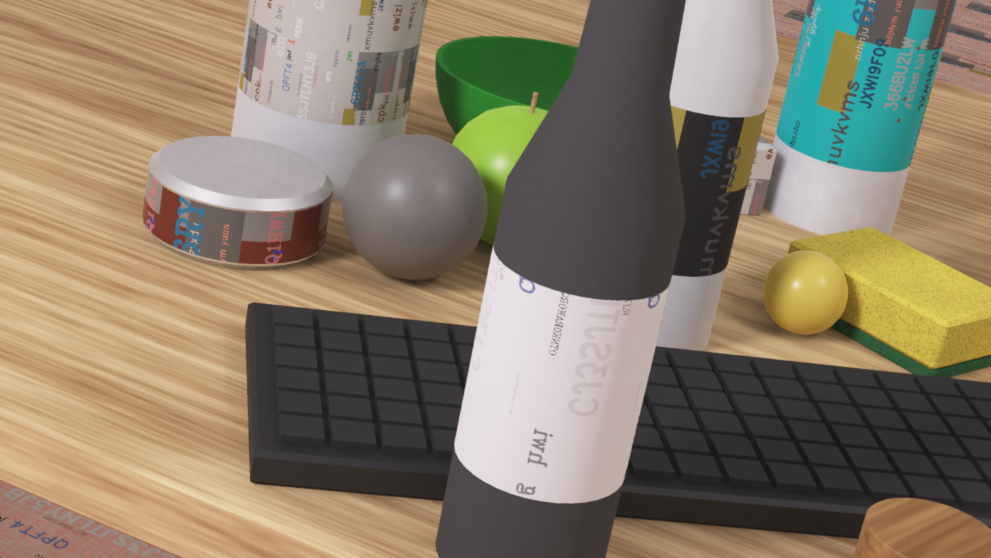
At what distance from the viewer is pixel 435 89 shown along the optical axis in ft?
3.82

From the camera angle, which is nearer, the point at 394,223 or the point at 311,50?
the point at 394,223

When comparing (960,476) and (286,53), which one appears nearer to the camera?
(960,476)

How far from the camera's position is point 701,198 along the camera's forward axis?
32.91 inches

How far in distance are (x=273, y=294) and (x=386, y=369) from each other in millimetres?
107

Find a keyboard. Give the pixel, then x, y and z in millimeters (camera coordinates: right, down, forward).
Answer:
(688, 439), at (76, 63, 756)

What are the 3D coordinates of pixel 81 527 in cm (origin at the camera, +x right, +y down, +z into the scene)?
(-43.3, 26.0, 202.3)

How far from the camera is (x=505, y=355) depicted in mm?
631

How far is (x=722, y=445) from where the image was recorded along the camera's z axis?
0.76 metres

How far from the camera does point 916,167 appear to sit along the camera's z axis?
3.923 feet

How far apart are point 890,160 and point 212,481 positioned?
0.49 m

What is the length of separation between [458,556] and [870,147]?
457mm

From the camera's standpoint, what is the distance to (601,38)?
1.968 feet

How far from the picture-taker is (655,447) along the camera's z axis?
29.35 inches

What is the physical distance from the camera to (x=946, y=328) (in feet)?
2.89

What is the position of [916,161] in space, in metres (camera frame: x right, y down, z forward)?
(0.263, -0.073, 1.207)

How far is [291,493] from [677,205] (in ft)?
0.60

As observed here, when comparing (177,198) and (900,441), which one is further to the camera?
(177,198)
